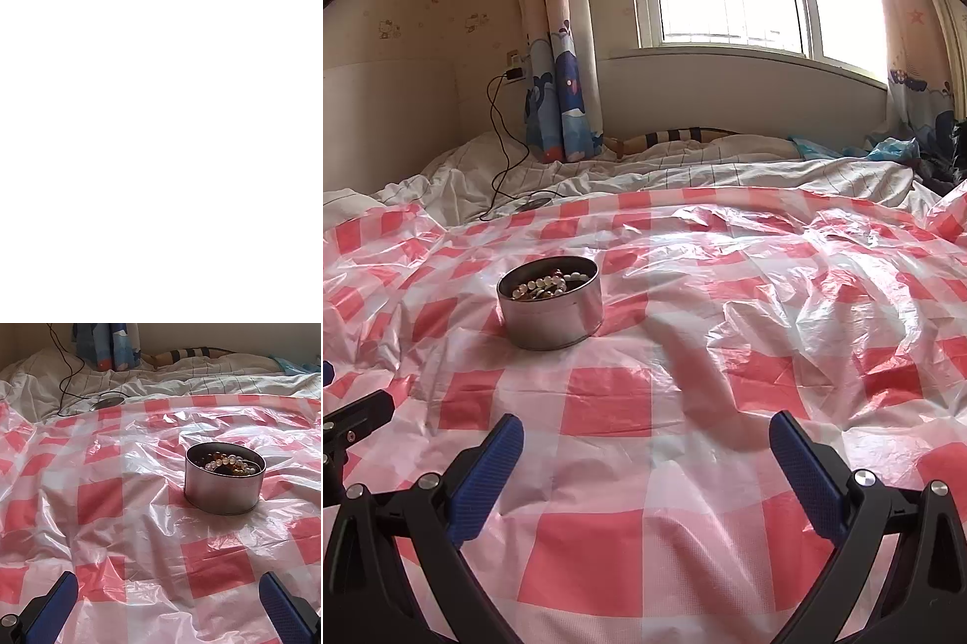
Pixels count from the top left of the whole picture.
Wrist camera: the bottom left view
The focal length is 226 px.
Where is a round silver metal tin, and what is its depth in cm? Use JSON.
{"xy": [223, 481], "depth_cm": 22.8}
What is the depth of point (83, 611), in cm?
15.9
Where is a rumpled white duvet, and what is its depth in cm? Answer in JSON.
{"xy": [30, 383], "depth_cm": 51.5}
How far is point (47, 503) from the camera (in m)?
0.25
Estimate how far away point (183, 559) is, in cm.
19.9
